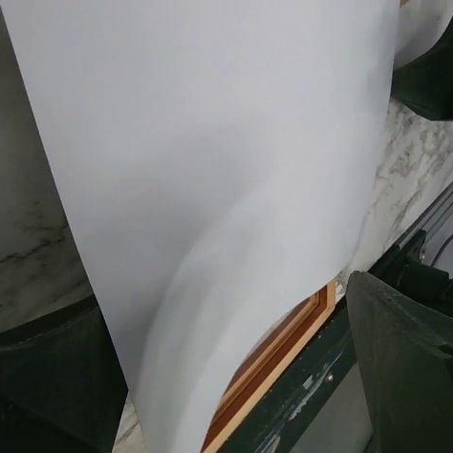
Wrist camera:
Estimate how far the white sheet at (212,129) sits to the left or right of the gripper tips. Give it in cm.
left 2.0 cm
Determine the axial distance between the fingertips and the white sheet. Give it in cm.
~7.2 cm
